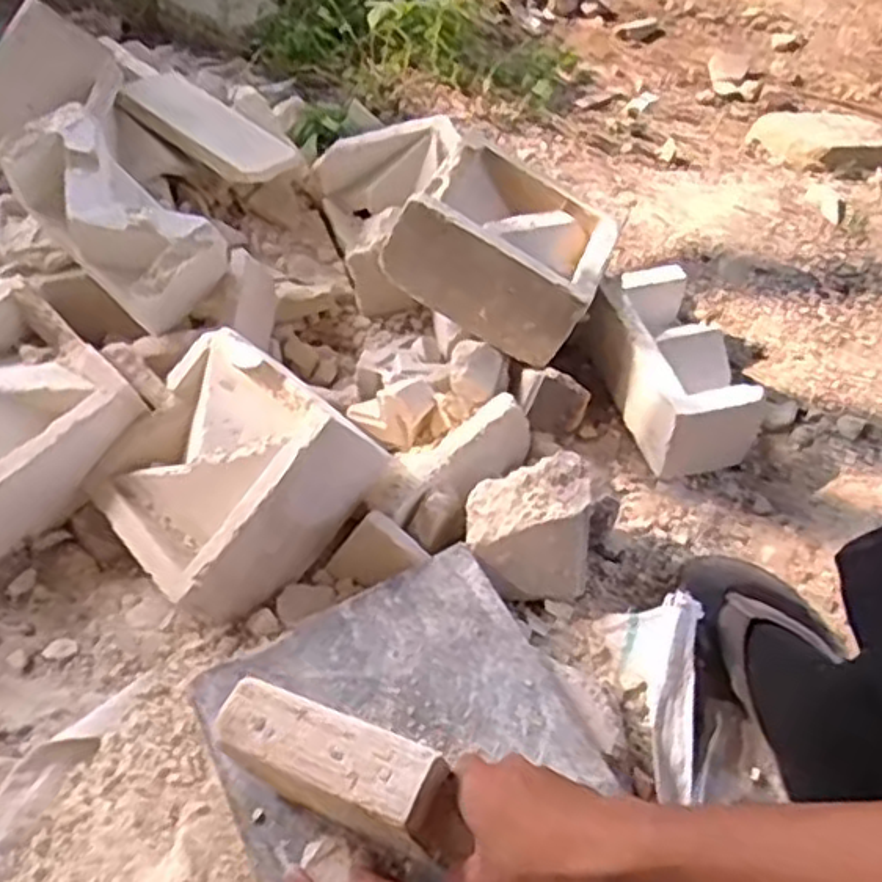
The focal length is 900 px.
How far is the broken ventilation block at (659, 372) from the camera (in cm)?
94.1
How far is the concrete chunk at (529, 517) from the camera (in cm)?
79.1
